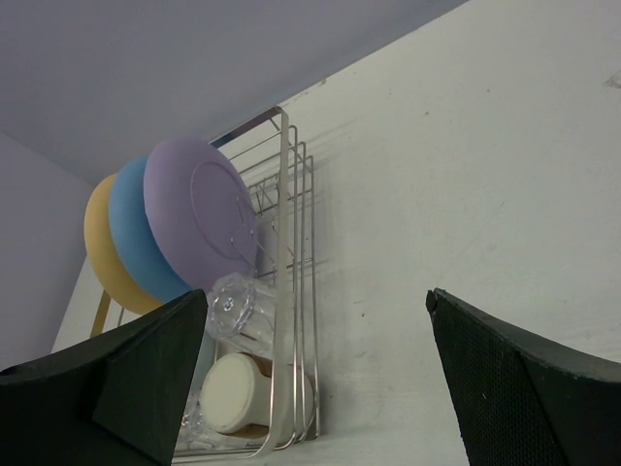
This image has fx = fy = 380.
> Would a gripper nudging the purple plate seen at (201, 217) straight to the image's vertical midline push it right or left?
Right.
> If you stood beside the camera facing the same way as the lens, which side is the blue plate seen at (141, 256) on, right or left?
Left.
